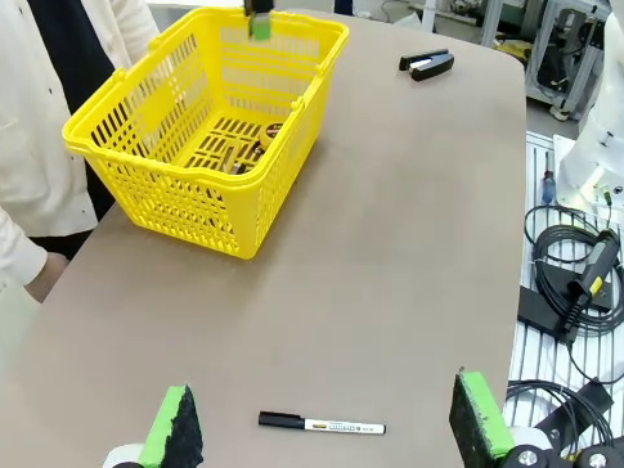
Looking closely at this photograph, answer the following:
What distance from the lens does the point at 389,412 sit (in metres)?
0.49

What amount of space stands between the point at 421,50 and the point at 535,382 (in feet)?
2.35

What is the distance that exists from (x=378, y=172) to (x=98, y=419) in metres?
0.53

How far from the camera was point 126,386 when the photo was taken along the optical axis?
49.4 centimetres

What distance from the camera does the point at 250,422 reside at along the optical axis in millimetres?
476

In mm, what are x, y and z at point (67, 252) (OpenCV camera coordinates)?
(-439, 31, 758)

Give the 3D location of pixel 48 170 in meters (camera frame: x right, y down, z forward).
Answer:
(-0.396, -0.098, 0.619)

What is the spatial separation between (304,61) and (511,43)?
2.37m

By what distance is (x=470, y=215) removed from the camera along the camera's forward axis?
0.66 metres

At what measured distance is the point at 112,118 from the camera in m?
0.55

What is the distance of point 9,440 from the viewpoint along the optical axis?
0.44 meters

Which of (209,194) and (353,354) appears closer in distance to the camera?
(209,194)

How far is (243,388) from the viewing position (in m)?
0.50

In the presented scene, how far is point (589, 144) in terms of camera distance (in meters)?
0.82

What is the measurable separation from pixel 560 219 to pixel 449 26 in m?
2.60

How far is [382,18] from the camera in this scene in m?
2.99

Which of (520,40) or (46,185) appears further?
(520,40)

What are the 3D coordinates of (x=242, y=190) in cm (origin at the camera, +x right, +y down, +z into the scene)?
(-6.6, -4.1, 43.8)

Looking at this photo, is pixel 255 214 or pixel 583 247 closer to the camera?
pixel 255 214

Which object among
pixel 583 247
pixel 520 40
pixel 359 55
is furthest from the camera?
pixel 520 40

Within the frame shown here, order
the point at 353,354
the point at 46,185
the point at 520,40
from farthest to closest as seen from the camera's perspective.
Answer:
1. the point at 520,40
2. the point at 46,185
3. the point at 353,354

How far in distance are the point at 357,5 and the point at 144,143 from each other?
9.775ft

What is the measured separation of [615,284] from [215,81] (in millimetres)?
820
